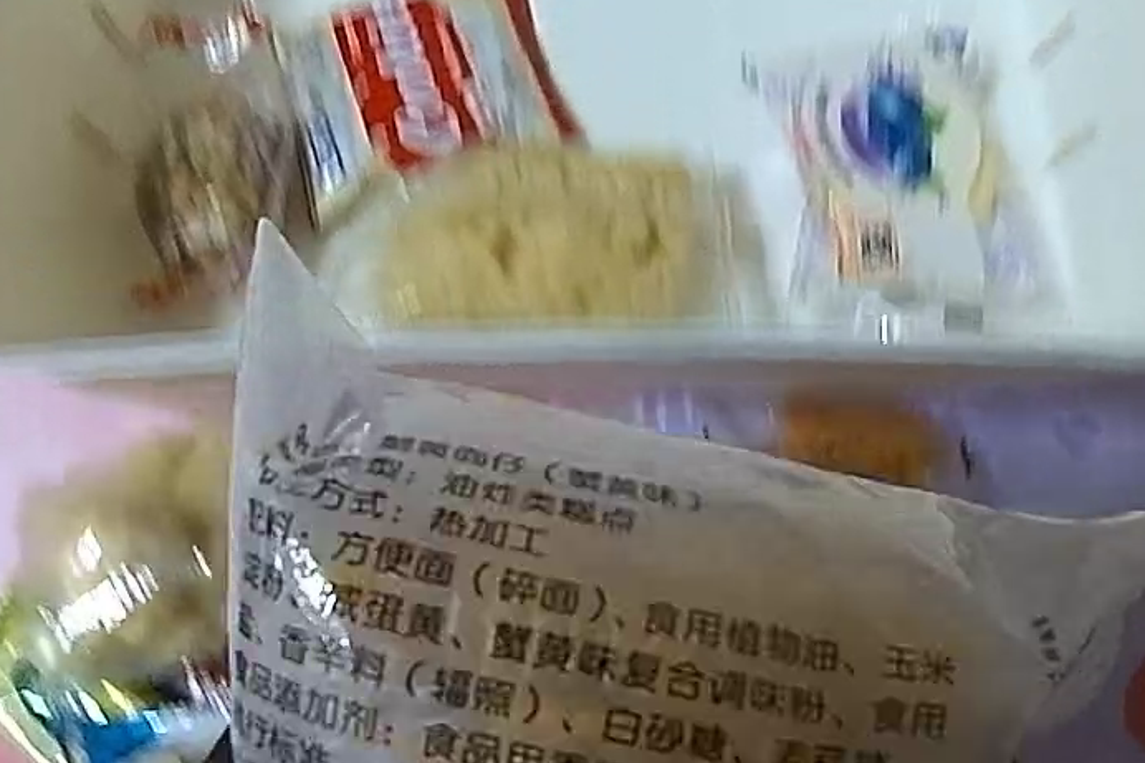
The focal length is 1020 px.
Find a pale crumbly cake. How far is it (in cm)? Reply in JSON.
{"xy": [536, 239], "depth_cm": 26.0}
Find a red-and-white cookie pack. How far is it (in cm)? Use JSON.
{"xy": [421, 81], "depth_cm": 28.0}
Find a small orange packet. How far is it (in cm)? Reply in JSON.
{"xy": [851, 439], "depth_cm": 28.0}
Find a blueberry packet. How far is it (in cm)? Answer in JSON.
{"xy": [894, 161], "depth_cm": 26.2}
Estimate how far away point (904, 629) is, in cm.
8.7
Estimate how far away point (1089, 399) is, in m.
0.300
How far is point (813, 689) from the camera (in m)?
0.088
